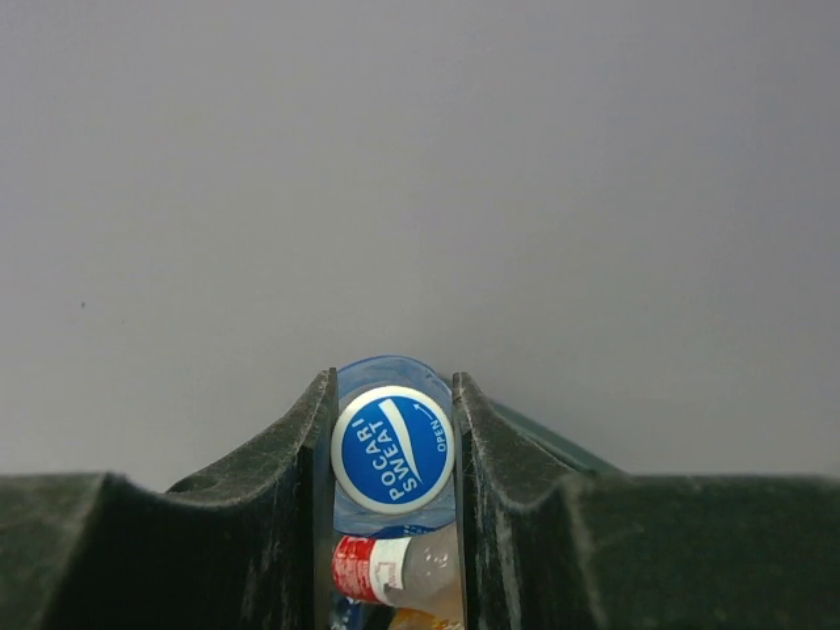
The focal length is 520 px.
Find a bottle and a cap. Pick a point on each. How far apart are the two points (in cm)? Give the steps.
Bottle: pixel (412, 571), depth ≈ 30.0 cm
Cap: pixel (391, 453), depth ≈ 12.0 cm
Difference in the image plane ≈ 11.7 cm
Depth difference = 30.0 − 12.0 = 18.0 cm
Total distance = √(difference in the image plane² + depth difference²) = √(11.7² + 18.0²) = 21.5 cm
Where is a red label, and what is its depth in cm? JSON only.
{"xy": [351, 558], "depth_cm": 33.9}
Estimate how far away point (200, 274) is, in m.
0.39
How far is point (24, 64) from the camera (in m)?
0.33
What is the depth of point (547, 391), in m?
0.46
